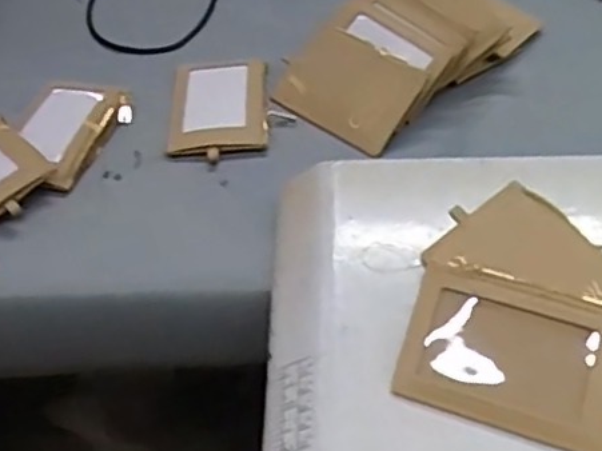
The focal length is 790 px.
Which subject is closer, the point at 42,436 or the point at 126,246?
the point at 126,246

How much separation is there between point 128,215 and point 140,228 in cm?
1.7

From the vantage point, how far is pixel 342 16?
65.3 cm

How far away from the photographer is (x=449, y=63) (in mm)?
592

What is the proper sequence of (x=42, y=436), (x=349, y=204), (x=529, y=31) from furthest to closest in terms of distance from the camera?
(x=42, y=436), (x=529, y=31), (x=349, y=204)

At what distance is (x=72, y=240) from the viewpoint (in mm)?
544

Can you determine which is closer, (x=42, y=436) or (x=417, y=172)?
(x=417, y=172)

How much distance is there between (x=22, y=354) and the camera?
55.0 centimetres

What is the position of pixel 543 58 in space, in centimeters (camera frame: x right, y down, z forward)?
(20.6, -14.2, 65.7)

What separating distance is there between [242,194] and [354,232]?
11.3cm

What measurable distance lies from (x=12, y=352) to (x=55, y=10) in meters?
0.334

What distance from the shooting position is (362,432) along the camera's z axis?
1.316ft

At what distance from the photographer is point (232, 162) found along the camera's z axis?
1.917 ft

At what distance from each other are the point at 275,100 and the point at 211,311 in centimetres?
18.7

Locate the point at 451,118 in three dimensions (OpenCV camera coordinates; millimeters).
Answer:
(116, -83, 604)

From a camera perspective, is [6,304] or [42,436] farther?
[42,436]

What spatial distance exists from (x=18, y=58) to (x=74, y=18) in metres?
0.066

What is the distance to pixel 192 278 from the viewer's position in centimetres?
52.1

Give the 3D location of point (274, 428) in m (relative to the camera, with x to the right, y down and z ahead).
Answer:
(-0.014, 0.105, 0.423)

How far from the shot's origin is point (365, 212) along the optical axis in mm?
490

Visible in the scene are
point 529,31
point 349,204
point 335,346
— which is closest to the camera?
point 335,346

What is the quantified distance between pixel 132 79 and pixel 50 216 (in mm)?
164

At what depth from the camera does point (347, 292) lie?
1.492ft
